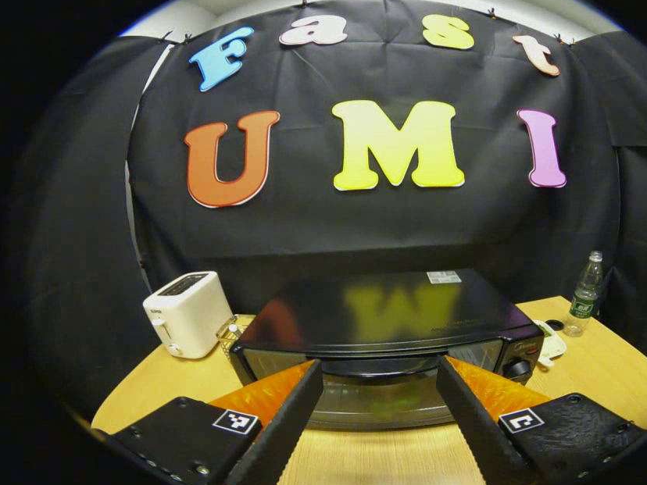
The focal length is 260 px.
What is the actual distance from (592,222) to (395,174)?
0.746m

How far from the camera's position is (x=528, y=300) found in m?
0.570

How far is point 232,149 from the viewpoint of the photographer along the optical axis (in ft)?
2.103

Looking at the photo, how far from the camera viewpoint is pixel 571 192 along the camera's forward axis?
47.9cm

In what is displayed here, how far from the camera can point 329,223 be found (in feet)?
2.021

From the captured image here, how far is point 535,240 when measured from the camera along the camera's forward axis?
53.3cm

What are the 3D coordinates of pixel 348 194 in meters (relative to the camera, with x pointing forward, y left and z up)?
(0.605, -0.057, 0.136)

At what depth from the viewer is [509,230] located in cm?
54.4

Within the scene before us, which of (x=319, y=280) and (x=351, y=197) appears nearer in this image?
(x=319, y=280)

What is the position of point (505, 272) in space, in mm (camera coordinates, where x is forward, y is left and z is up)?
(567, -512, -95)

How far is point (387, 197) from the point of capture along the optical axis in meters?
0.590

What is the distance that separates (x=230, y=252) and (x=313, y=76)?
62.6cm

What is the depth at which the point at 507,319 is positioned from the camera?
19.2 cm

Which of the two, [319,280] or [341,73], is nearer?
[319,280]

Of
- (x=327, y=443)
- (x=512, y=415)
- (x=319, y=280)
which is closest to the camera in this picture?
(x=512, y=415)

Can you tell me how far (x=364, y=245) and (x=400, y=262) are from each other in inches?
4.06

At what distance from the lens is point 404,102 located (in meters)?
0.571

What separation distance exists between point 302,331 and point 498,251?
59.7 centimetres

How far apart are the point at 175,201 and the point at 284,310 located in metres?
0.612

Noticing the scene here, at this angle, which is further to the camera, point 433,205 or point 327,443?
point 433,205

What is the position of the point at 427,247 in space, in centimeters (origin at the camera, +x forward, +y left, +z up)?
(58.6, -25.8, -1.4)

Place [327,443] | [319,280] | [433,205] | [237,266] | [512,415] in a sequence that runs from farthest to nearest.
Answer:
[237,266], [433,205], [319,280], [327,443], [512,415]

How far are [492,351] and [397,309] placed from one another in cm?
11.9
